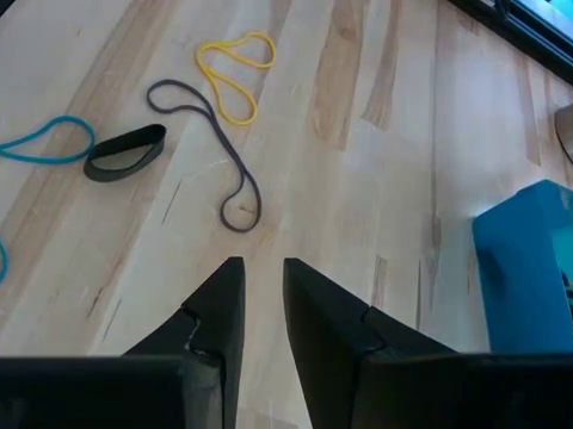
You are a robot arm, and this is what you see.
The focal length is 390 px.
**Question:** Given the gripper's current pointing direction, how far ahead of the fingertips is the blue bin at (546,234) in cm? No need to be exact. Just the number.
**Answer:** 18

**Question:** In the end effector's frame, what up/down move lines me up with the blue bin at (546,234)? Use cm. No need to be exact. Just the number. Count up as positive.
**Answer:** -7

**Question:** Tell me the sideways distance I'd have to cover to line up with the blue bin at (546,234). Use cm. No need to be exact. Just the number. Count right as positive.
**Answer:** +23

